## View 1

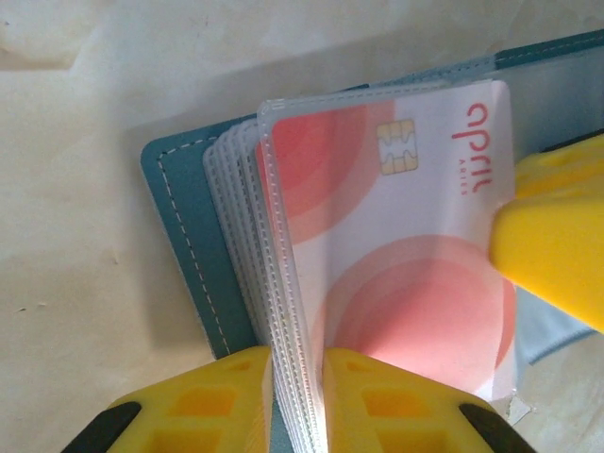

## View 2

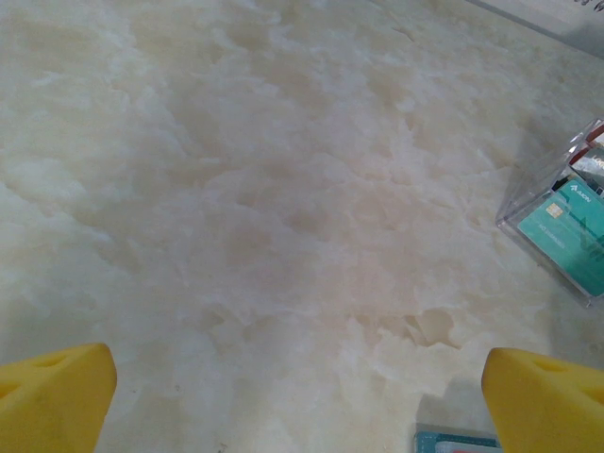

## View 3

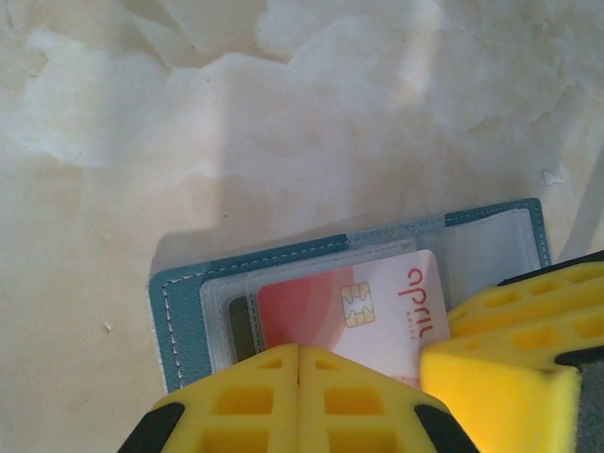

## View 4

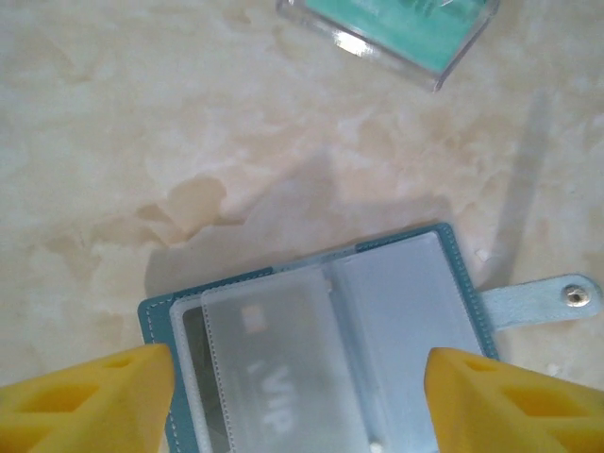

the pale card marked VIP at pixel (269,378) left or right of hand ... left
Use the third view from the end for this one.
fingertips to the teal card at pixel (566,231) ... 30.5 centimeters
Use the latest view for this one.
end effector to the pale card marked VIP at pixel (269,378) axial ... 4.0 centimeters
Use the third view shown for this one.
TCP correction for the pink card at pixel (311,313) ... 0.3 centimeters to the right / 1.0 centimeters up
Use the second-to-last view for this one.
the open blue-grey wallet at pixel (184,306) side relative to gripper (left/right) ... left
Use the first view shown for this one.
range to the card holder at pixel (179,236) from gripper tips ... 4.4 centimeters
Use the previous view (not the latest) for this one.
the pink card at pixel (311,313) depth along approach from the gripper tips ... 0.9 centimeters
